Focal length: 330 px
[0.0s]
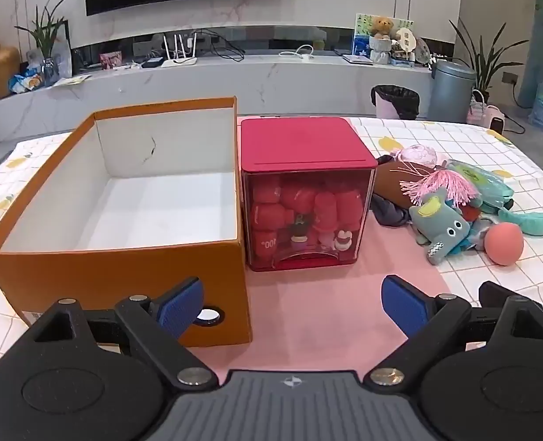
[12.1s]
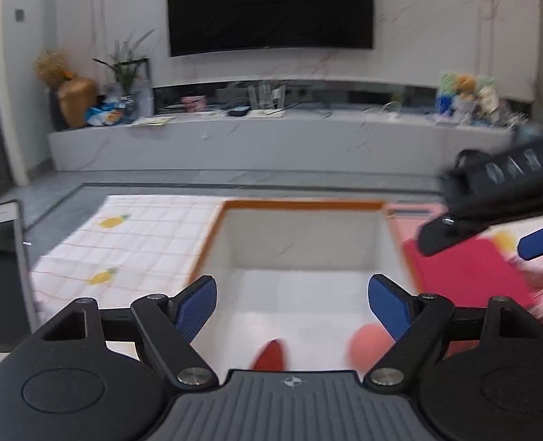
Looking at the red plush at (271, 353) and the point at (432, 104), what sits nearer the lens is the red plush at (271, 353).
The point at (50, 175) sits 203.8 cm from the camera.
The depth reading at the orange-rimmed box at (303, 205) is 41.0 cm.
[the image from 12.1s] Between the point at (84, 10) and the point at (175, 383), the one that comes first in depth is the point at (175, 383).
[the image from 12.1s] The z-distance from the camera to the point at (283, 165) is 180.5 cm.
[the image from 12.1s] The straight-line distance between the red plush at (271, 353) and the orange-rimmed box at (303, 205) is 18.5 cm.
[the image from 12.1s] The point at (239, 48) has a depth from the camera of 164.6 cm.
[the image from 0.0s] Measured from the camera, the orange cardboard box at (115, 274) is 19.7 cm away.
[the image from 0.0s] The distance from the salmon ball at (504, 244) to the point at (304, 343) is 25.6 cm.
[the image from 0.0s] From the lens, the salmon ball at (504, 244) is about 30.7 cm away.
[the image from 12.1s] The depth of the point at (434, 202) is 143.9 cm.
